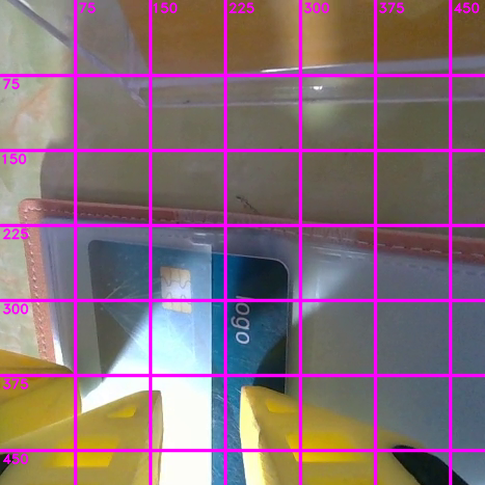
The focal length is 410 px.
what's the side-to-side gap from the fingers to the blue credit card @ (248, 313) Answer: right: 1.1 cm
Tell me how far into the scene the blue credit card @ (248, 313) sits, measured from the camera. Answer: 9.4 cm
